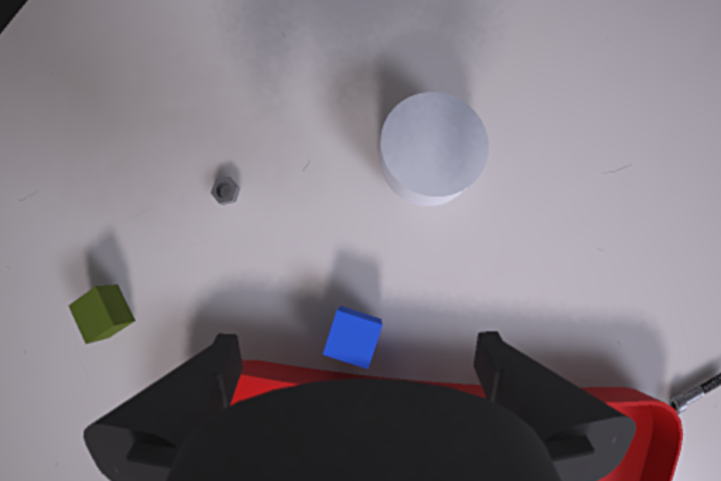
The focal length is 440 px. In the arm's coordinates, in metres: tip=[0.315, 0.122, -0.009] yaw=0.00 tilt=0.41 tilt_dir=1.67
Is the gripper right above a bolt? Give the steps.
Bolt: at (696, 392)
Spot straight below the gripper: (362, 324)
Gap right in the picture ~ 0.202 m
Gap up in the picture ~ -0.059 m
Picture right, in the arm's axes = (cos(yaw), sin(yaw)) = (cos(0.00), sin(0.00)) = (1.000, 0.000)
Picture up, in the arm's axes = (-sin(yaw), cos(yaw)) = (0.000, 1.000)
Move = gap right * picture right + gap up * picture up = 0.202 * (1.000, 0.000) + (-0.059) * (0.000, 1.000) = (0.202, -0.059) m
Goal = tip + move = (0.315, 0.122) + (0.202, -0.059) = (0.517, 0.063) m
Distance to move = sqrt(0.202**2 + (-0.059)**2) = 0.210 m
Lined up (within 0.02 m)? 0.210 >= 0.02, so no
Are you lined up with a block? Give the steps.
Block: at (352, 337)
Spot straight below the gripper: (362, 324)
Gap right in the picture ~ -0.005 m
Gap up in the picture ~ -0.006 m
Picture right, in the arm's axes = (cos(yaw), sin(yaw)) = (cos(0.00), sin(0.00)) = (1.000, 0.000)
Picture up, in the arm's axes = (-sin(yaw), cos(yaw)) = (0.000, 1.000)
Move = gap right * picture right + gap up * picture up = -0.005 * (1.000, 0.000) + (-0.006) * (0.000, 1.000) = (-0.005, -0.006) m
Goal = tip + move = (0.315, 0.122) + (-0.005, -0.006) = (0.310, 0.116) m
Distance to move = sqrt((-0.005)**2 + (-0.006)**2) = 0.008 m
Lined up (within 0.02 m)? 0.008 < 0.02, so yes
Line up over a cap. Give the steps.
Cap: at (431, 149)
Spot straight below the gripper: (362, 324)
Gap right in the picture ~ 0.031 m
Gap up in the picture ~ 0.078 m
Picture right, in the arm's axes = (cos(yaw), sin(yaw)) = (cos(0.00), sin(0.00)) = (1.000, 0.000)
Picture up, in the arm's axes = (-sin(yaw), cos(yaw)) = (0.000, 1.000)
Move = gap right * picture right + gap up * picture up = 0.031 * (1.000, 0.000) + 0.078 * (0.000, 1.000) = (0.031, 0.078) m
Goal = tip + move = (0.315, 0.122) + (0.031, 0.078) = (0.346, 0.200) m
Distance to move = sqrt(0.031**2 + 0.078**2) = 0.084 m
Lined up before moving (within 0.02 m)? 0.084 >= 0.02, so no
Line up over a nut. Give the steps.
Nut: at (218, 188)
Spot straight below the gripper: (362, 324)
Gap right in the picture ~ -0.076 m
Gap up in the picture ~ 0.066 m
Picture right, in the arm's axes = (cos(yaw), sin(yaw)) = (cos(0.00), sin(0.00)) = (1.000, 0.000)
Picture up, in the arm's axes = (-sin(yaw), cos(yaw)) = (0.000, 1.000)
Move = gap right * picture right + gap up * picture up = -0.076 * (1.000, 0.000) + 0.066 * (0.000, 1.000) = (-0.076, 0.066) m
Goal = tip + move = (0.315, 0.122) + (-0.076, 0.066) = (0.239, 0.188) m
Distance to move = sqrt((-0.076)**2 + 0.066**2) = 0.101 m
Lined up before moving (within 0.02 m)? 0.101 >= 0.02, so no
